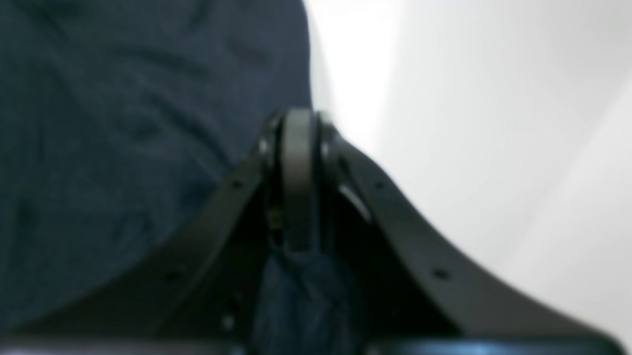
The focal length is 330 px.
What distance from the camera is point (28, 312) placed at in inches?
5.38

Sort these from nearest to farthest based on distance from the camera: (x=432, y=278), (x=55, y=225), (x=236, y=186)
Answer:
(x=432, y=278), (x=236, y=186), (x=55, y=225)

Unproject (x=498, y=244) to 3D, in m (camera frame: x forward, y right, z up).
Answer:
(0.153, 0.082, -0.030)

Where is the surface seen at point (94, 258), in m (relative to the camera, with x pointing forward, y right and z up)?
(0.142, -0.095, -0.034)

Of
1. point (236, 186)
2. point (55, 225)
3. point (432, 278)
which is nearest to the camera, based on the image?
point (432, 278)

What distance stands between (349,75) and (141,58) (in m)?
0.10

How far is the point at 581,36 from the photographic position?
0.565 ft

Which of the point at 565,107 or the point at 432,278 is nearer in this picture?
the point at 432,278

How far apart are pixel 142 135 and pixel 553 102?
199 millimetres

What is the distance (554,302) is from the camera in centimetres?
15.1

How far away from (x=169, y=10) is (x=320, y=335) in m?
0.17

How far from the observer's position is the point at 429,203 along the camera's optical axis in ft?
0.50

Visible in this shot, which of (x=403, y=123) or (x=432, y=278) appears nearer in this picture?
(x=432, y=278)

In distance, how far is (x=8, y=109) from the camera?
150 mm

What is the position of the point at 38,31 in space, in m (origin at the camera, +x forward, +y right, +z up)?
(0.157, -0.136, 0.072)

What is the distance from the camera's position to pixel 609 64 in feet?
0.56

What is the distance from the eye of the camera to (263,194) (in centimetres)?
9.2

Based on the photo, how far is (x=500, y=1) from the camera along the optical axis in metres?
0.17

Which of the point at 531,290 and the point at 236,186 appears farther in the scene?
the point at 531,290

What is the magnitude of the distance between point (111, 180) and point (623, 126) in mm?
246

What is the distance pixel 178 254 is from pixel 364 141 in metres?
0.11

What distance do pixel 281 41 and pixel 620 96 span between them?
173mm

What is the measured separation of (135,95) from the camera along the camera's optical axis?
154mm
